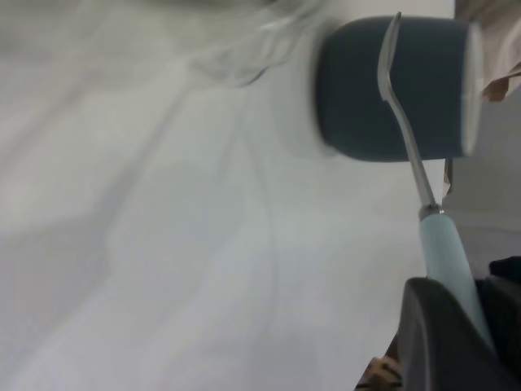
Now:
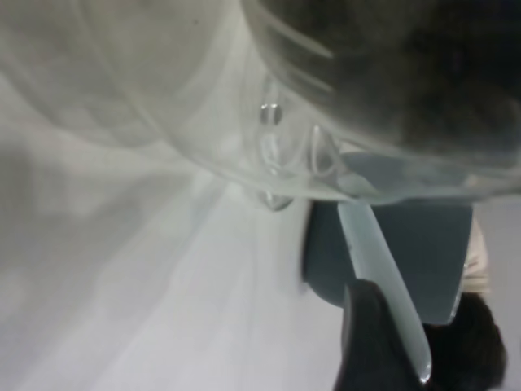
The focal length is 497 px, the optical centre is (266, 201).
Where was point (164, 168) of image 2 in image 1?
[129, 71]
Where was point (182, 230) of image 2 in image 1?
[169, 120]
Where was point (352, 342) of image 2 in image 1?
on the gripper
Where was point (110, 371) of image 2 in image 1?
[136, 234]
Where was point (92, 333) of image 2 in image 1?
[108, 207]
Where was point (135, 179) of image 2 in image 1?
[104, 85]
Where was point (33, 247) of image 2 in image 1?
[31, 149]
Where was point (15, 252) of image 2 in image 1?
[17, 154]
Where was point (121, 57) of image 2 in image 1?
out of view
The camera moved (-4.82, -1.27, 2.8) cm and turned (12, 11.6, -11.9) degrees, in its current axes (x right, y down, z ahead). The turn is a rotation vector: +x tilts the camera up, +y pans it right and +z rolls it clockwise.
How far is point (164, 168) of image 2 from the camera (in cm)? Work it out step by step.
Same point in image 1: (129, 71)
Lens distortion: small
With the camera's turn undone = (129, 71) rotated by (-12, -11.6, 11.9) degrees = (42, 135)
Shift in x = 42 - 164 = -122 px
Pixels from centre = 42 - 266 = -224 px
Depth = (focal length · move right - pixels from centre · move ahead) / shift = (497 · (-4.82) - (-224) · 2.8) / (-122) = (-2395.54 - (-627.2)) / (-122) = -1768.34 / (-122) = 14.5 cm
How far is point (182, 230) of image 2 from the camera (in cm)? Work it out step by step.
Same point in image 1: (169, 120)
Lens distortion: small
With the camera's turn undone = (169, 120) rotated by (-12, -11.6, 11.9) degrees = (71, 193)
Shift in x = 71 - 182 = -111 px
Pixels from centre = 71 - 266 = -195 px
Depth = (focal length · move right - pixels from centre · move ahead) / shift = (497 · (-4.82) - (-195) · 2.8) / (-111) = (-2395.54 - (-546)) / (-111) = -1849.54 / (-111) = 16.7 cm
